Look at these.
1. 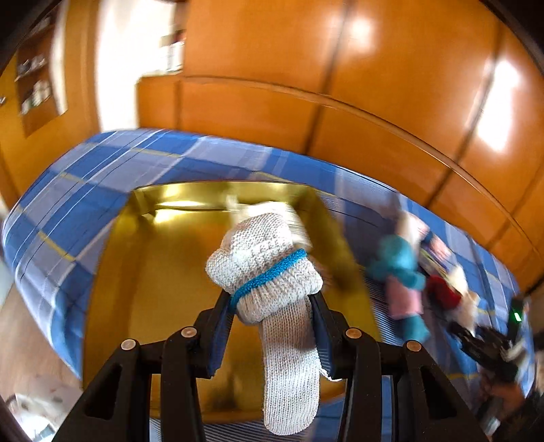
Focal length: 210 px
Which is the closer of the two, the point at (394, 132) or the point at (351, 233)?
The point at (351, 233)
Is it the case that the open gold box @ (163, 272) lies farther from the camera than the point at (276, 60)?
Nope
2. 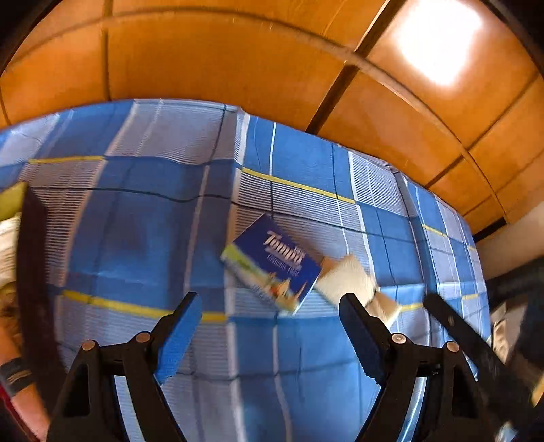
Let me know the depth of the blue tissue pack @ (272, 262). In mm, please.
~162 millimetres
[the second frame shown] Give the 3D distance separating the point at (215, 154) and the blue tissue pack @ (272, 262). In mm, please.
~142 millimetres
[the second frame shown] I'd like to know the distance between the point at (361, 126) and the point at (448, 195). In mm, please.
~422 millimetres
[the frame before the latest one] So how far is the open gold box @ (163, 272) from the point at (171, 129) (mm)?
~512 millimetres
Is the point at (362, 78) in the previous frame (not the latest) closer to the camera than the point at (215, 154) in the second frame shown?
Nope
